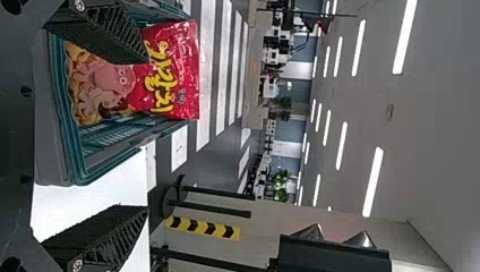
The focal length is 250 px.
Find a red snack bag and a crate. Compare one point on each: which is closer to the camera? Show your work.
Red snack bag: pixel (165, 96), depth ≈ 41.9 cm
Crate: pixel (78, 151), depth ≈ 22.3 cm
Comparison: 22.3 < 41.9
Answer: crate
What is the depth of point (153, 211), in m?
2.32
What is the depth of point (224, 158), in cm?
514.5
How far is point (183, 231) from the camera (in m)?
2.61
